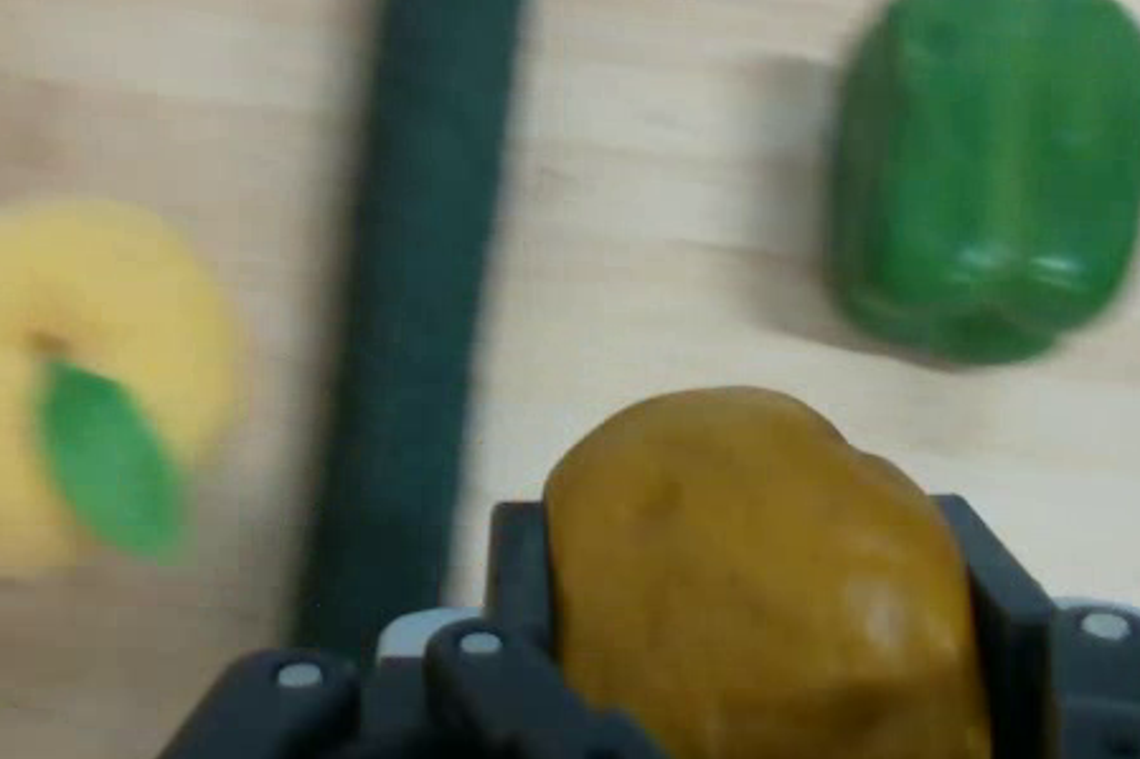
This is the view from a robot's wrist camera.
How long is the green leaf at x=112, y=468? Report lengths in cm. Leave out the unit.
4.2
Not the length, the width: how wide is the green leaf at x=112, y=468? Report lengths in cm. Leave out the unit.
2.1
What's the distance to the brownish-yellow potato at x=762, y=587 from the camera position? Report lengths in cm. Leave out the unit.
15.9
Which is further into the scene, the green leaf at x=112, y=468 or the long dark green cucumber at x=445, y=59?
long dark green cucumber
